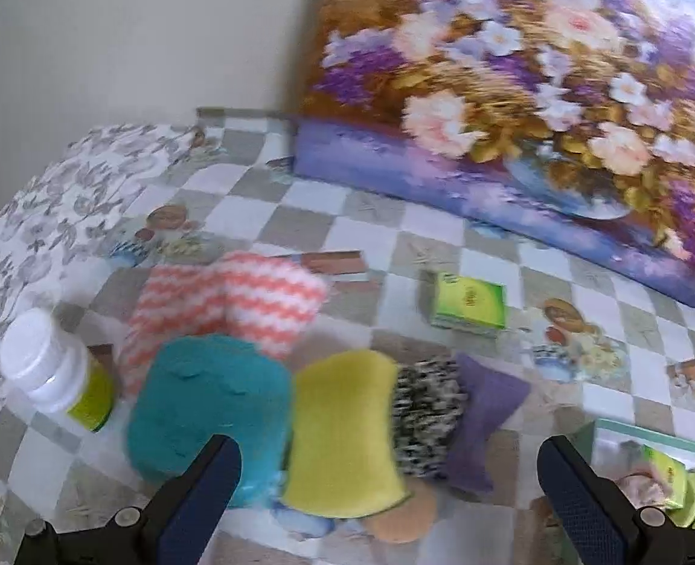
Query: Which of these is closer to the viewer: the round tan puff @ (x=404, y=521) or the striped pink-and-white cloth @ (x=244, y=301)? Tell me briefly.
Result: the round tan puff
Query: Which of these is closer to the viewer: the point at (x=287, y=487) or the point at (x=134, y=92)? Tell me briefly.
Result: the point at (x=287, y=487)
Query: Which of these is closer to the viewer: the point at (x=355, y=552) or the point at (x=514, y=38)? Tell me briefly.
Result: the point at (x=355, y=552)
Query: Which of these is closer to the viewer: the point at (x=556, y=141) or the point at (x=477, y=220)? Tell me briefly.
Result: the point at (x=556, y=141)
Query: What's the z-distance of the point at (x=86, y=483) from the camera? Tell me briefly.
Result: Estimated at 198 mm.
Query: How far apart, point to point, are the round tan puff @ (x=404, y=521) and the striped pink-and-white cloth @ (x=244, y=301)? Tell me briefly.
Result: About 188 mm apart.
